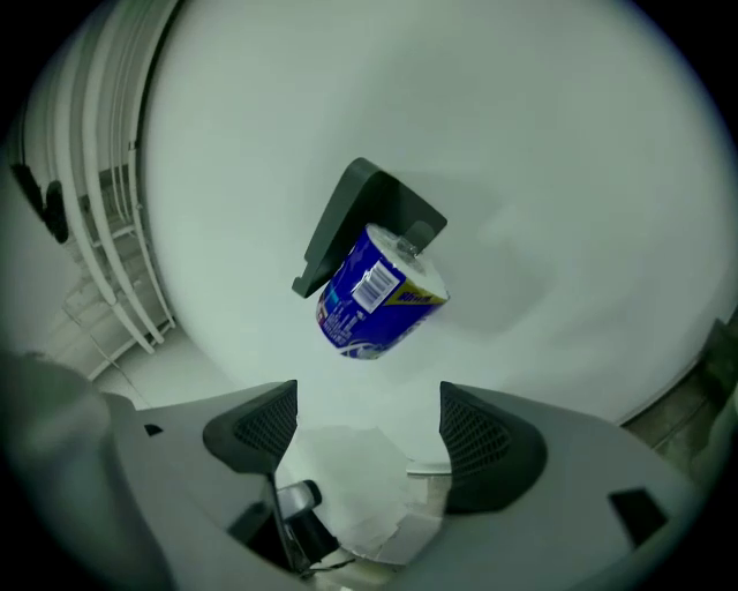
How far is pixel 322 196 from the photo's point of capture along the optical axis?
0.24 meters

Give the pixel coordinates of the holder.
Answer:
[368,219]

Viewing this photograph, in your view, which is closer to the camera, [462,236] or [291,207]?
[462,236]

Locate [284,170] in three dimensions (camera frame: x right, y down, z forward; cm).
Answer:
(-13.7, -20.5, 23.1)

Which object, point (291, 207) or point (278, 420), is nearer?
point (278, 420)

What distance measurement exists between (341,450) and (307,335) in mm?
1156

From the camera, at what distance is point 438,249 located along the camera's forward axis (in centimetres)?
21.8

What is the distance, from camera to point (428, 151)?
6.46 inches

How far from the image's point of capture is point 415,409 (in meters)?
0.41

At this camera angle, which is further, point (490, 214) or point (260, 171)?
point (260, 171)

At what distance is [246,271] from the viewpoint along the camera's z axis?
0.39 meters

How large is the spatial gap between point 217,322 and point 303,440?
54.41 inches

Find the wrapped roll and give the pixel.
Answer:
(374, 294)

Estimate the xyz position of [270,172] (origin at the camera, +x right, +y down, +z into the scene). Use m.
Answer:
(-0.169, -0.213, 0.240)

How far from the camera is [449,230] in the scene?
20.1 centimetres

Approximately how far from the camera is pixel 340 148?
0.19 m

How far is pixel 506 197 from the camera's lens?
0.16 meters

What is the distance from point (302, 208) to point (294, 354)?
1.356 ft

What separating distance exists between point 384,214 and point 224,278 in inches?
20.80
